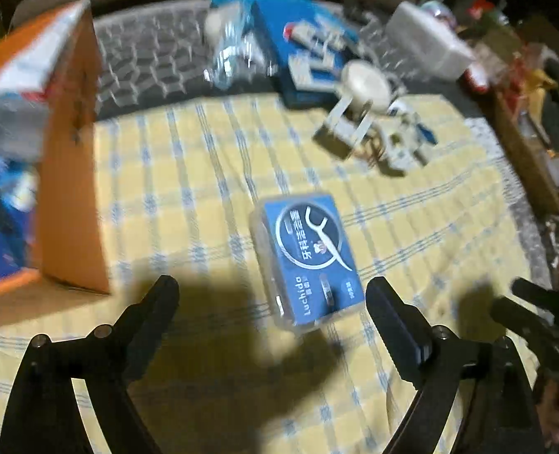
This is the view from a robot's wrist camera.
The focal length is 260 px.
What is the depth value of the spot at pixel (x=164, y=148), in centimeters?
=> Around 19.6 centimeters.
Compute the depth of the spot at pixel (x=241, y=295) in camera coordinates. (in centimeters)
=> Somewhere near 17.1 centimeters.
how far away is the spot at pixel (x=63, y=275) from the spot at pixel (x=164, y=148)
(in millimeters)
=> roughly 143 millimeters
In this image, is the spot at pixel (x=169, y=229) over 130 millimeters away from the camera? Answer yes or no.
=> yes
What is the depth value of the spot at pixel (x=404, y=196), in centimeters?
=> The camera is 24.0 centimeters from the spot at pixel (x=404, y=196).
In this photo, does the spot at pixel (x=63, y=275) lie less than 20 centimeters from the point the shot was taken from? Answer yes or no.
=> yes
